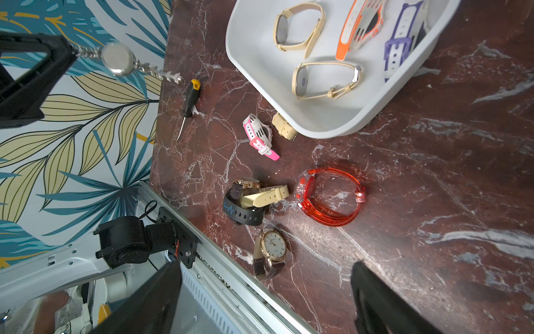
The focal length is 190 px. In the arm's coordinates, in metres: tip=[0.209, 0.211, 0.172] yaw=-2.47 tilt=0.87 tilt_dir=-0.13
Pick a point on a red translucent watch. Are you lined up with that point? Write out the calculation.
Red translucent watch: at (318, 211)
Spot straight below the gripper: (351, 224)
Gap right in the image ≈ -0.038 m
Gap up in the image ≈ 0.011 m
Image right, in the arm's axes = (cos(yaw), sin(yaw)) = (cos(-2.47), sin(-2.47)) = (-0.783, -0.622)
Image up, in the arm's axes = (-sin(yaw), cos(yaw)) = (0.622, -0.783)
Move = gap right × image right + gap up × image up = -0.038 × (-0.783, -0.622) + 0.011 × (0.622, -0.783) = (0.037, 0.015) m
New position = tip + move = (0.209, 0.211) + (0.037, 0.015) = (0.246, 0.226) m
Length of the move = √(0.037² + 0.015²) = 0.040 m
Lined up (within 0.02 m)? 0.040 ≥ 0.02, so no
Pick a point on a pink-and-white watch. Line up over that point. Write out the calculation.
Pink-and-white watch: at (260, 139)
Spot straight below the gripper: (351, 224)
Gap right in the image ≈ -0.110 m
Gap up in the image ≈ 0.104 m
Image right, in the arm's axes = (cos(yaw), sin(yaw)) = (cos(-2.47), sin(-2.47)) = (-0.783, -0.622)
Image up, in the arm's axes = (-sin(yaw), cos(yaw)) = (0.622, -0.783)
Move = gap right × image right + gap up × image up = -0.110 × (-0.783, -0.622) + 0.104 × (0.622, -0.783) = (0.151, -0.013) m
New position = tip + move = (0.209, 0.211) + (0.151, -0.013) = (0.360, 0.198) m
Length of the move = √(0.151² + (-0.013)²) = 0.152 m
Lined up to begin with (within 0.02 m)? 0.152 ≥ 0.02, so no
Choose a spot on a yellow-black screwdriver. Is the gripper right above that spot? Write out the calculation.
Yellow-black screwdriver: at (193, 88)
Spot straight below the gripper: (351, 224)
Gap right in the image ≈ -0.316 m
Gap up in the image ≈ 0.246 m
Image right, in the arm's axes = (cos(yaw), sin(yaw)) = (cos(-2.47), sin(-2.47)) = (-0.783, -0.622)
Image up, in the arm's axes = (-sin(yaw), cos(yaw)) = (0.622, -0.783)
Move = gap right × image right + gap up × image up = -0.316 × (-0.783, -0.622) + 0.246 × (0.622, -0.783) = (0.400, 0.004) m
New position = tip + move = (0.209, 0.211) + (0.400, 0.004) = (0.609, 0.215) m
Length of the move = √(0.400² + 0.004²) = 0.400 m
Lined up (within 0.02 m)? 0.400 ≥ 0.02, so no
